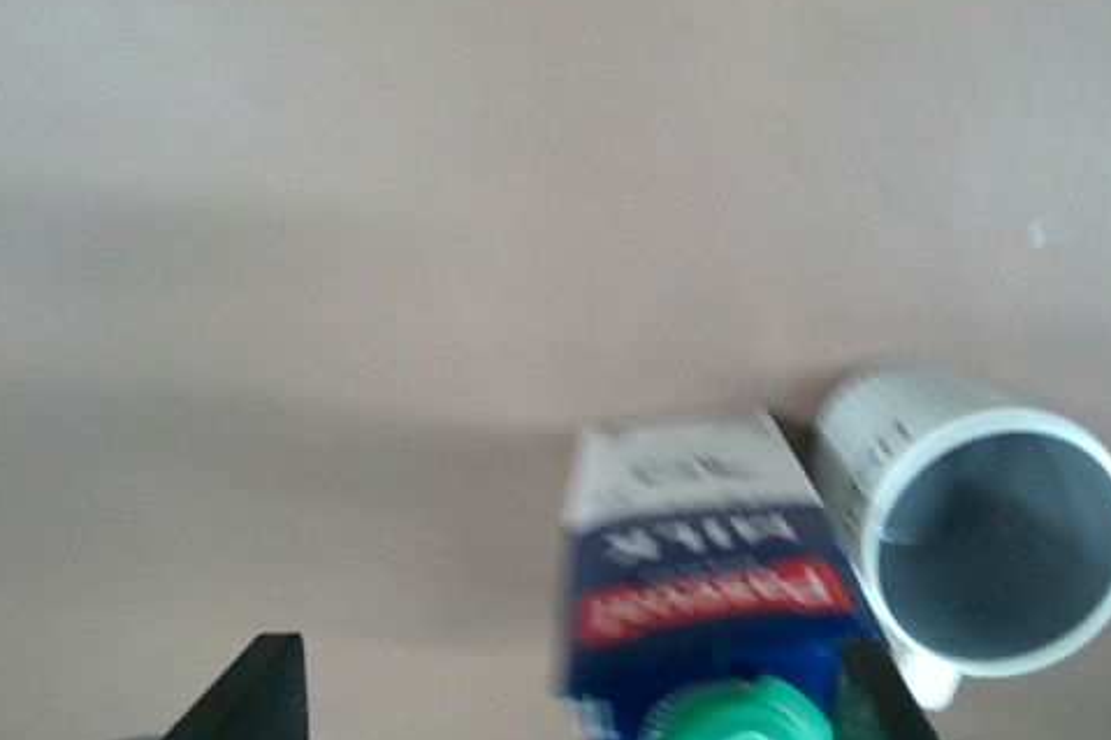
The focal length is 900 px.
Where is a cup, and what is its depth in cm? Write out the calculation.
Position in the image: (986, 516)
Edges: (920, 367), (1052, 664)
Size in pixels = sqrt((1052 - 920)^2 + (664 - 367)^2) = 325 px
True size: about 11.1 cm
Distance from the camera = focal length * true size / size in pixels = 900 * 11.1 / 325 = 30.7 cm
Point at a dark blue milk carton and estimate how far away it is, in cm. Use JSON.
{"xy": [694, 601], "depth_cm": 21.9}
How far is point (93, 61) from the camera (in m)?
0.332
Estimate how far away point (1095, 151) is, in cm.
33.7
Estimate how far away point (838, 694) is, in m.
0.148
